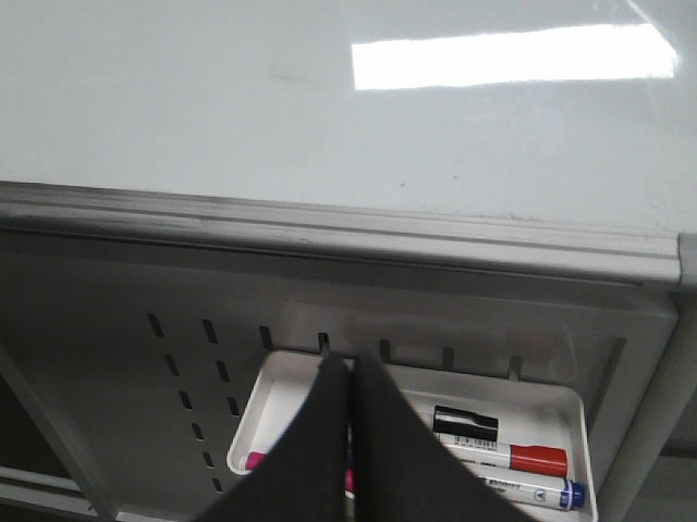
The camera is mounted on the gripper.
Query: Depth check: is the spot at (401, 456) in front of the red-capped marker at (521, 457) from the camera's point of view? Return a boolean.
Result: True
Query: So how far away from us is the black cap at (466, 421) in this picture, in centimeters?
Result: 32.5 centimeters
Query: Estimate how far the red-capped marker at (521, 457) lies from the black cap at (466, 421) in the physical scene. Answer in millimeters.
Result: 36 millimeters
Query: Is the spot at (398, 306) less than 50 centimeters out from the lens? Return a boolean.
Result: True
